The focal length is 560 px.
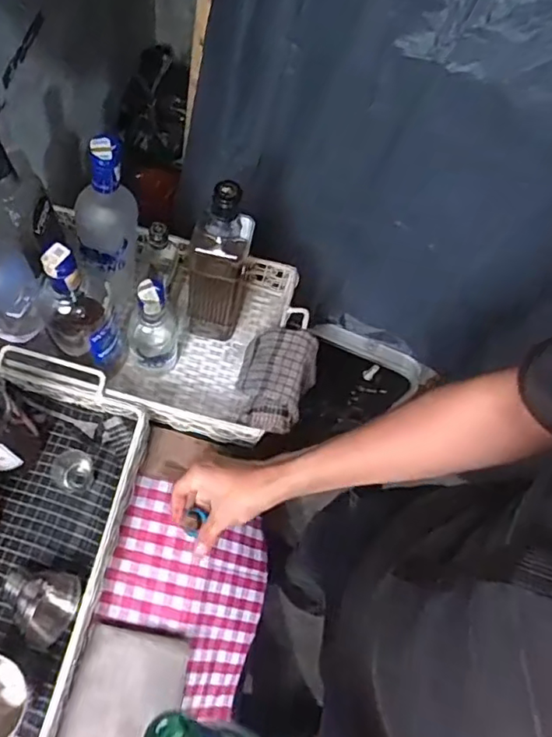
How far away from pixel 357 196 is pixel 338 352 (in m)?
0.301

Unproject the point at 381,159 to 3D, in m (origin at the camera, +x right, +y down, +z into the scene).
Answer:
(0.125, -0.265, 0.699)

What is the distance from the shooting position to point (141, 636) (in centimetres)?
64.7

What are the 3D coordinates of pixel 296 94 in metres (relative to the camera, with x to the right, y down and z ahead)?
(0.021, -0.331, 0.647)

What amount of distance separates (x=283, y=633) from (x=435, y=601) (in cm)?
109.0

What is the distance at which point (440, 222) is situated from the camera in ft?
2.475

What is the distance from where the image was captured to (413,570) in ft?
1.438

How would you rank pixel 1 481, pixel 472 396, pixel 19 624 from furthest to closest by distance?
1. pixel 1 481
2. pixel 19 624
3. pixel 472 396

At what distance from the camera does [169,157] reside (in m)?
1.062

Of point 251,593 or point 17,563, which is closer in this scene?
point 17,563

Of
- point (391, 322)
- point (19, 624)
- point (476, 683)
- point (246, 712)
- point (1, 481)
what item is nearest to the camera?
point (476, 683)

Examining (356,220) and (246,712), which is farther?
(246,712)

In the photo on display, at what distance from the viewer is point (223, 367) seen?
2.568 ft

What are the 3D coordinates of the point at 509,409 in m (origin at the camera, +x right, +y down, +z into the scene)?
(0.184, 0.026, 0.503)

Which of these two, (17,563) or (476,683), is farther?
(17,563)

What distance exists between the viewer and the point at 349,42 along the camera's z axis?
0.570 meters

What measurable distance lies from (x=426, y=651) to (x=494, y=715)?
0.054 metres

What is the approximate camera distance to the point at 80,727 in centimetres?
60.6

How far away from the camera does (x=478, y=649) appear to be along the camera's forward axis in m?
0.356

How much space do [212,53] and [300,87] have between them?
11.7 cm

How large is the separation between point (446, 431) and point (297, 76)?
42.1 cm

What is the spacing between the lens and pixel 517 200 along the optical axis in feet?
2.226

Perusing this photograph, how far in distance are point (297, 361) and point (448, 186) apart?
27.9 centimetres
